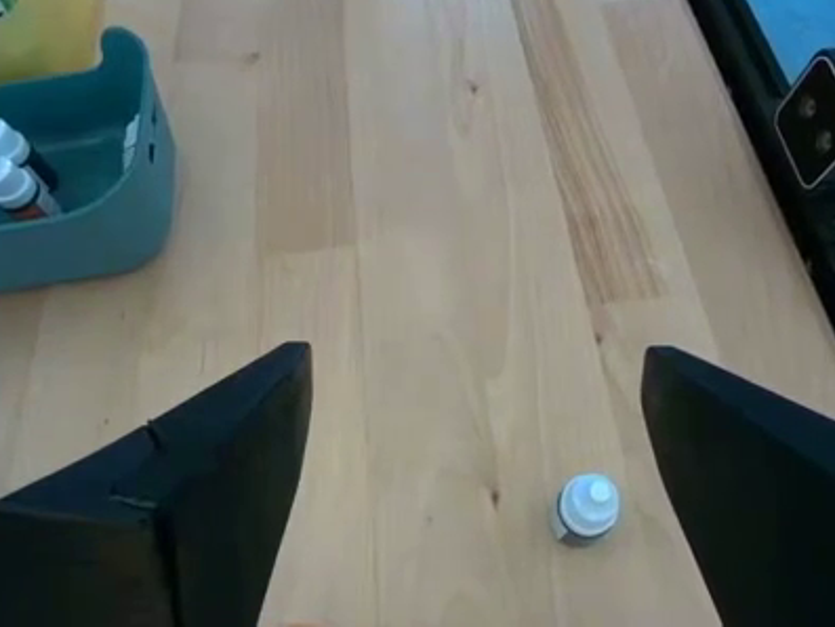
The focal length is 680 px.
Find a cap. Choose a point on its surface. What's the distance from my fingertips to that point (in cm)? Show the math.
Where the fingertips would meet: at (475, 373), depth ≈ 11.0 cm
Cap: at (589, 499), depth ≈ 20.5 cm
Ahead = object depth - fingertip depth = 20.5 - 11.0 = 9.5 cm
Right of the fingertips ≈ 4.4 cm
Down from the fingertips ≈ 5.5 cm
Total distance = √(ahead² + right² + down²) = √(9.5² + 4.4² + 5.5²) = 11.8 cm
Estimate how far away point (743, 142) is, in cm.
32.2
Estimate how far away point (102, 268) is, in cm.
29.2
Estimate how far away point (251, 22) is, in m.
0.38
